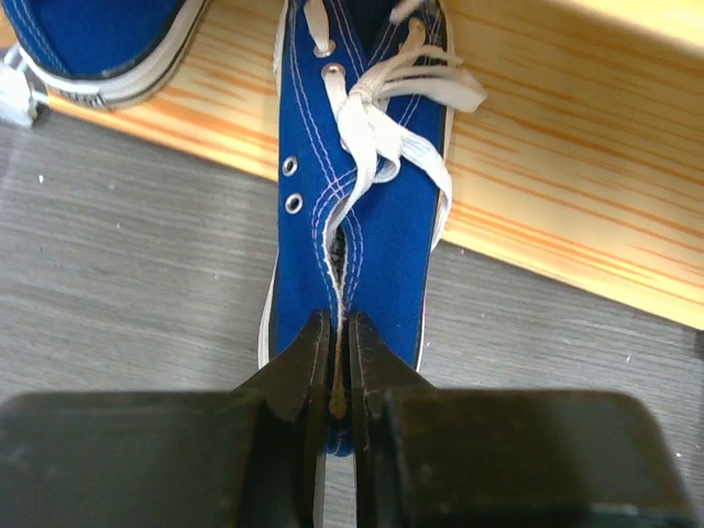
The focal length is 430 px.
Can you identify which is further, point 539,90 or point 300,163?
point 539,90

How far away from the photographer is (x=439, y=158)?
0.566ft

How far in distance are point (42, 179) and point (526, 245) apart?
9.97 inches

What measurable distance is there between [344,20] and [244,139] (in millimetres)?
76

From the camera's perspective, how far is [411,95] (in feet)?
0.592

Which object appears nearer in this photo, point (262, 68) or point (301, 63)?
point (301, 63)

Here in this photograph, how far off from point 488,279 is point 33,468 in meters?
0.219

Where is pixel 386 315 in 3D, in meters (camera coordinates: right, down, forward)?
(0.013, 0.015, 0.144)

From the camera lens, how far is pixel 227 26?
0.229 m

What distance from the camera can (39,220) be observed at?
0.218 metres

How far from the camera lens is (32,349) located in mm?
204

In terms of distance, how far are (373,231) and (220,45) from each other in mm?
150

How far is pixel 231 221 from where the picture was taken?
224 millimetres

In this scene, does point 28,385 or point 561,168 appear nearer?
point 28,385

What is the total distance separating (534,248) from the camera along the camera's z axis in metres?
0.221

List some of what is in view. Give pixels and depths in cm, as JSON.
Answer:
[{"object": "cabinet", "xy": [572, 187], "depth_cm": 22.7}]

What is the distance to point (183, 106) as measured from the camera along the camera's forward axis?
22.2 centimetres

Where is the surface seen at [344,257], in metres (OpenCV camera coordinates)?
(0.000, -0.004, 0.144)
